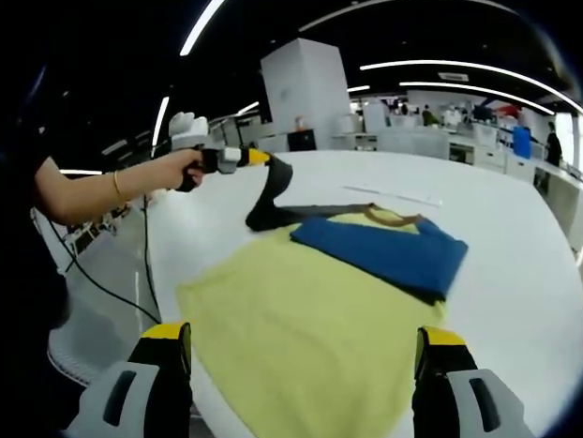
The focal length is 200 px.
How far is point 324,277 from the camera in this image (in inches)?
10.53

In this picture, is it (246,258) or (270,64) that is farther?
(270,64)

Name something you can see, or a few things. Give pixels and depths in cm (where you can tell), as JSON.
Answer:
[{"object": "dark grey sleeve", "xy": [268, 205]}, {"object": "yellow garment", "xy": [297, 324], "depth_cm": 21.0}]

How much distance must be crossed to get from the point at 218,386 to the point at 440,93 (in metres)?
6.35

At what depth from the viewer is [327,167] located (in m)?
0.83

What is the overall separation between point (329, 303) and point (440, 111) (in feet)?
19.67

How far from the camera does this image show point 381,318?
18.4 cm

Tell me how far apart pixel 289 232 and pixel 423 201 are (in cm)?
33.8

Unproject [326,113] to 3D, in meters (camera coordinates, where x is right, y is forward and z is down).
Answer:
(0.540, 2.832, -1.683)

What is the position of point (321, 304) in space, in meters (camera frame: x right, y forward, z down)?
(0.037, 0.227, 0.104)

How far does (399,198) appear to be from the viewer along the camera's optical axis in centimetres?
45.2

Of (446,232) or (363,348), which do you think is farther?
(446,232)

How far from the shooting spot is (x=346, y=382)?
13.2cm

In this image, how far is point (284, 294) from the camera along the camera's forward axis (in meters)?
0.26

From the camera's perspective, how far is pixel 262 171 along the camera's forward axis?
3.397ft

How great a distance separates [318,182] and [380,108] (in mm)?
2117

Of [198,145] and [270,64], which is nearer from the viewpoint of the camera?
[198,145]

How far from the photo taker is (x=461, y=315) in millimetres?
149
